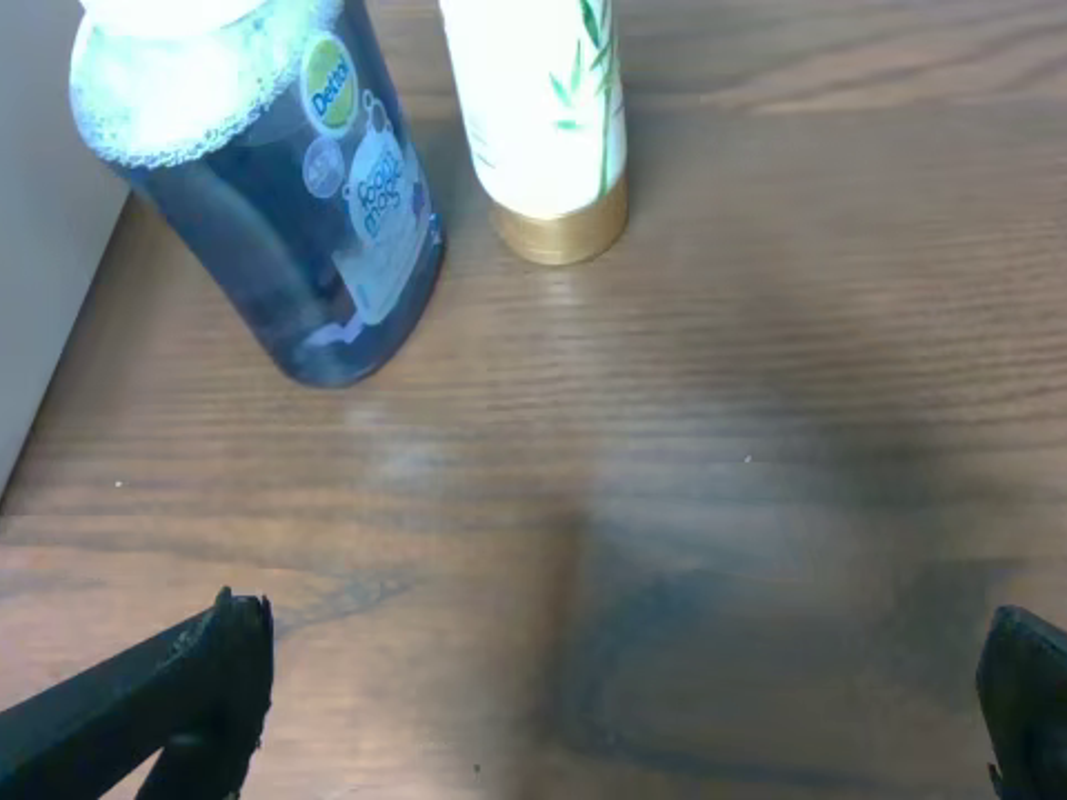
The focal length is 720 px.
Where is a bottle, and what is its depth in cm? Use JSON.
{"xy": [236, 112], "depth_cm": 15.1}
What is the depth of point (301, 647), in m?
0.184
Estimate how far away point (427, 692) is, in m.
0.177
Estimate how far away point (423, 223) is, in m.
0.226
